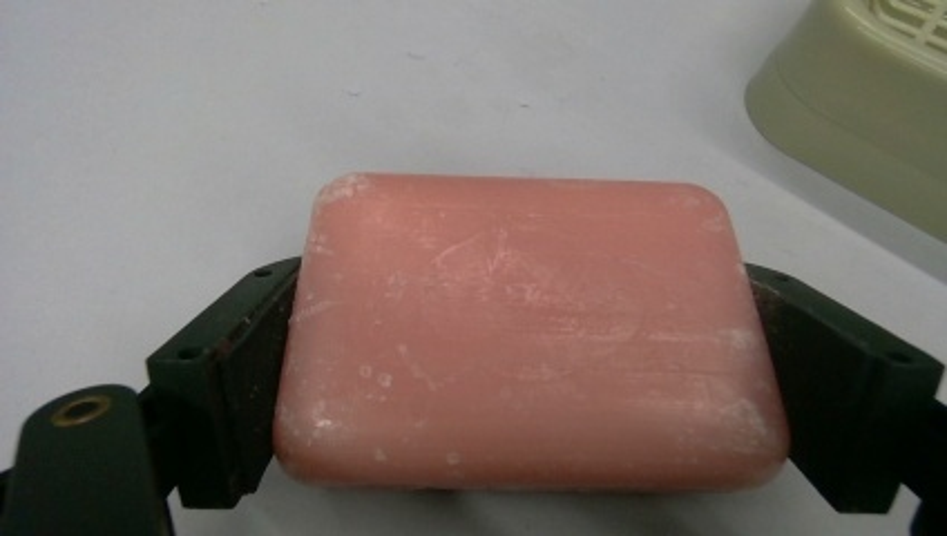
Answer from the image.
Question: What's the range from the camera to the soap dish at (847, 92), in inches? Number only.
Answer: 4.4

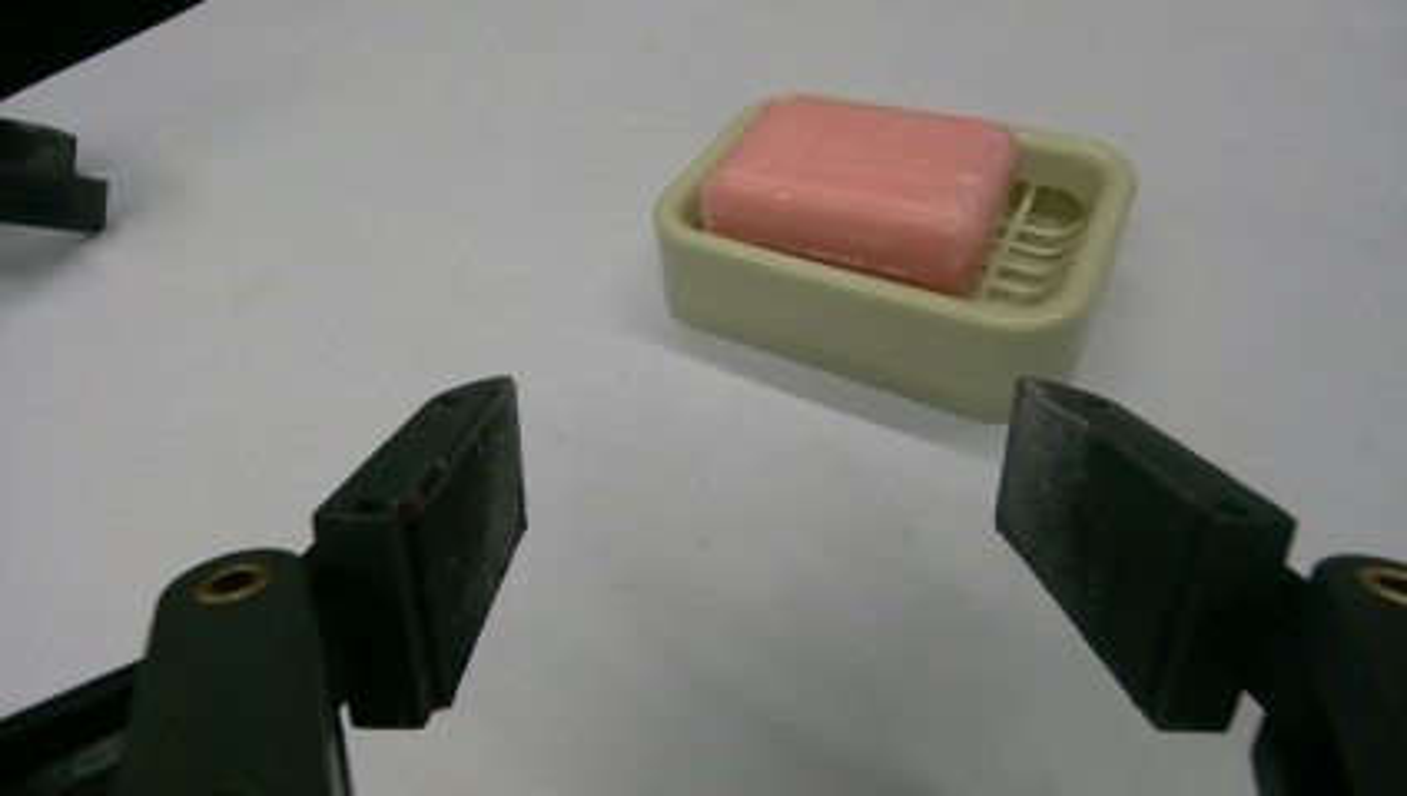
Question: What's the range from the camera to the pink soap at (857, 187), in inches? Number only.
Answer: 7.3

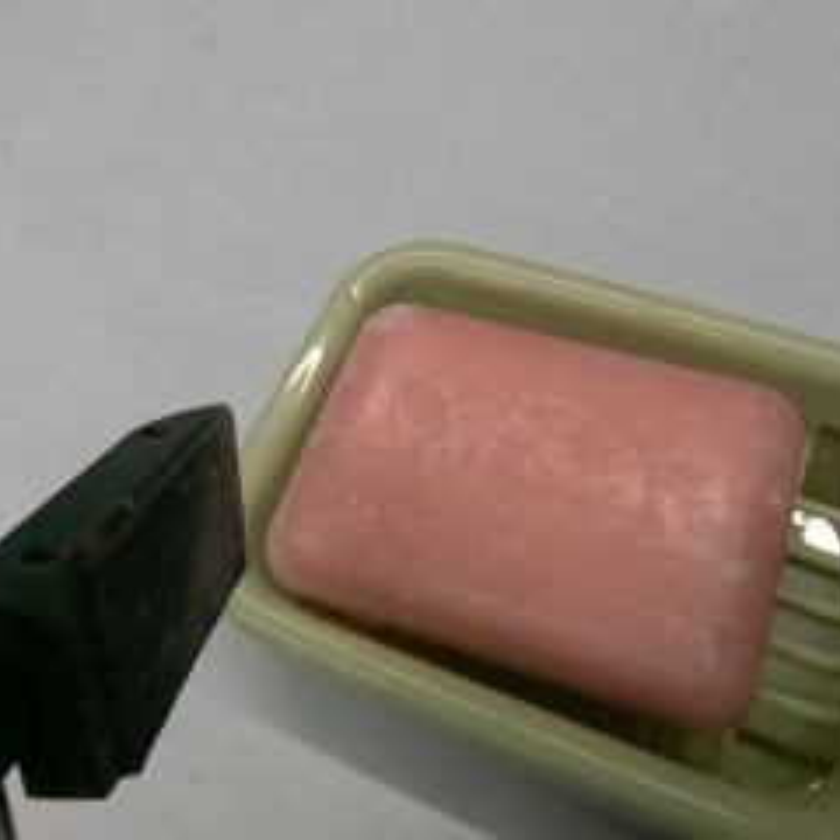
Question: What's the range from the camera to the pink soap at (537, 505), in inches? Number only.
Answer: 4.5

